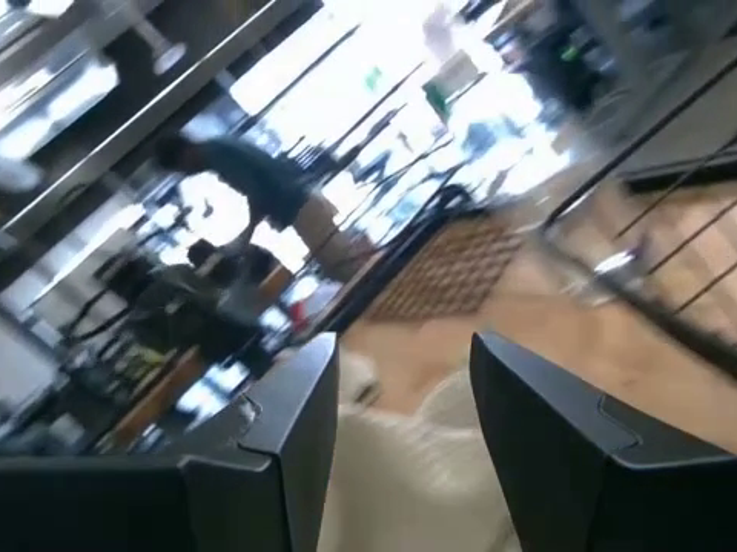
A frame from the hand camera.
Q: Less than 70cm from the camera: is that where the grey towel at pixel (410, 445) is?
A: yes
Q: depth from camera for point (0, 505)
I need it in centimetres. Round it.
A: 3cm
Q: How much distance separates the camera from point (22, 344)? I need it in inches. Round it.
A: 113in
